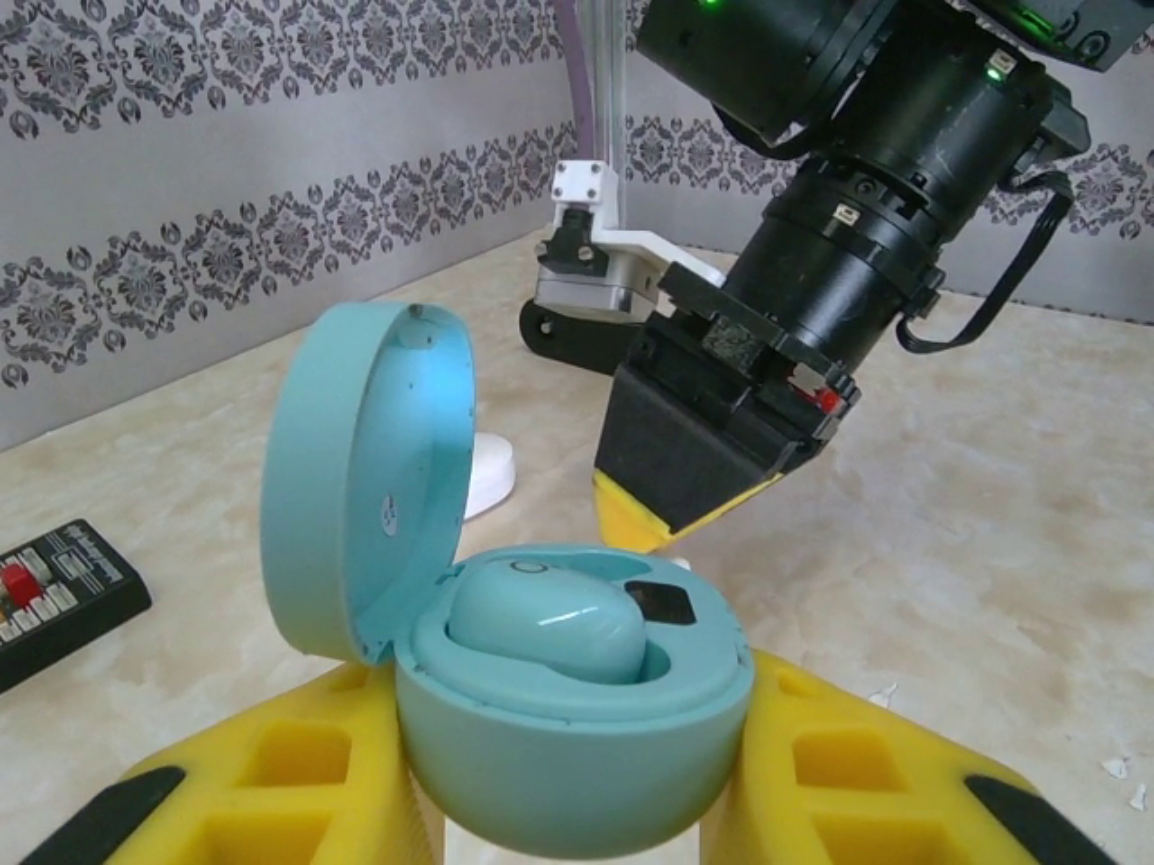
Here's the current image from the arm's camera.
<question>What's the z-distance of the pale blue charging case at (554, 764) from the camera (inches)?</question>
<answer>2.4 in.</answer>
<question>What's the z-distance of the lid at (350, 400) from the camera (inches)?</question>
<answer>2.5 in.</answer>
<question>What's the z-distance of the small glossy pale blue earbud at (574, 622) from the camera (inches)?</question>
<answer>2.8 in.</answer>
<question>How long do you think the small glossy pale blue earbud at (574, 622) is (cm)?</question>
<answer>2.1 cm.</answer>
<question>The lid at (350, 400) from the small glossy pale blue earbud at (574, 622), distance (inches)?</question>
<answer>1.2 in.</answer>
